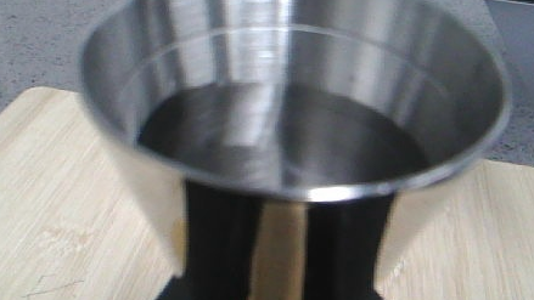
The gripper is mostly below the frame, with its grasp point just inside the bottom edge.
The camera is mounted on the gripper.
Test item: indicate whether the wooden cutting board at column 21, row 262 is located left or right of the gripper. left
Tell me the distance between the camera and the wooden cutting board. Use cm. 21.9 cm
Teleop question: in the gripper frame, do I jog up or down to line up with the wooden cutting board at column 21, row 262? down
